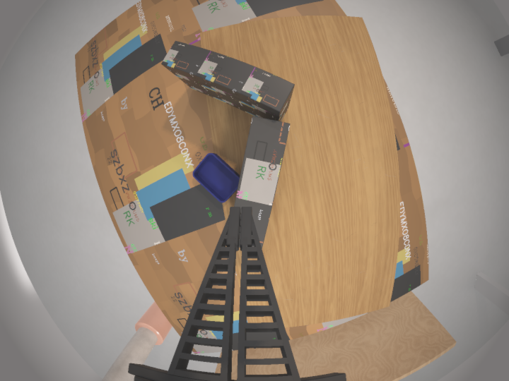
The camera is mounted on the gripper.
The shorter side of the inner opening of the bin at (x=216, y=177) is 48 mm.
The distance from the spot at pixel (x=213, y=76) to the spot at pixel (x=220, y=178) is 178 mm.
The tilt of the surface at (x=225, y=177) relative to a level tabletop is 0 degrees.
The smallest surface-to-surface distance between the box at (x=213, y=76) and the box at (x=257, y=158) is 7 mm.
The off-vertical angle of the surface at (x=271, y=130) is 90 degrees.
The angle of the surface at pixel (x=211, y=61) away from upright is 90 degrees.
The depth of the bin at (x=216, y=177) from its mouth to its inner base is 19 mm.
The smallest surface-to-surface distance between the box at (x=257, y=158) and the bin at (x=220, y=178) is 7 mm.
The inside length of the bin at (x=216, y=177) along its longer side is 70 mm.
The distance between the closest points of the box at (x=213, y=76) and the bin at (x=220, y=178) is 87 mm.
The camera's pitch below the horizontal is 80 degrees.
